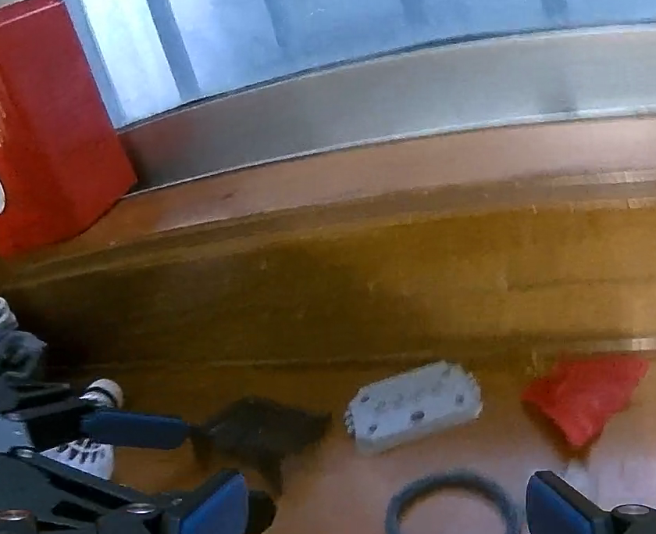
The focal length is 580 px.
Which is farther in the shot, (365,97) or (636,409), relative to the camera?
(365,97)

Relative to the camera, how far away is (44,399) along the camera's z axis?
0.256m

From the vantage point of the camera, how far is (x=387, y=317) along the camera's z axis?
305 millimetres

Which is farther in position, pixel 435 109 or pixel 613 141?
pixel 435 109

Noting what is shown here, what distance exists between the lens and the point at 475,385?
10.63 inches

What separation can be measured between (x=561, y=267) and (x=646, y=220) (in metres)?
0.046

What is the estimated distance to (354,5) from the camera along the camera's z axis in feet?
1.532

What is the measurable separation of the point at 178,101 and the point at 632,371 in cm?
49.0

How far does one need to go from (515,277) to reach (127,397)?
263 mm

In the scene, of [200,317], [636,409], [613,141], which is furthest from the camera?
[200,317]

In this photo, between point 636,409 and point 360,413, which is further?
point 360,413

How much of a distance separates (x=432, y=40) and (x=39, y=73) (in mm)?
312

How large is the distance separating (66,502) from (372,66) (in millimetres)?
332

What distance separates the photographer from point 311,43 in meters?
0.497

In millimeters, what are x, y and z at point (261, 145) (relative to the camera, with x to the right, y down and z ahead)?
(-52, -94, 441)

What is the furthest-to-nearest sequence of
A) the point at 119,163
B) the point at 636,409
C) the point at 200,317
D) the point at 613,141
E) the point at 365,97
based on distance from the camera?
the point at 119,163 → the point at 365,97 → the point at 200,317 → the point at 613,141 → the point at 636,409

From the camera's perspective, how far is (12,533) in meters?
0.075

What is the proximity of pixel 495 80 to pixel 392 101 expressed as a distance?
7.3cm

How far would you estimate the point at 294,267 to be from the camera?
309mm

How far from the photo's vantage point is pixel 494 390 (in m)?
0.270

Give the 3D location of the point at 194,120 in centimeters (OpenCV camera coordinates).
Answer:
(-10.8, -11.9, 45.3)

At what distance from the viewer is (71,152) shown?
41.3cm

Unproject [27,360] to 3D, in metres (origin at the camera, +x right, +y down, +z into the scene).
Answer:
(-0.220, 0.060, 0.380)
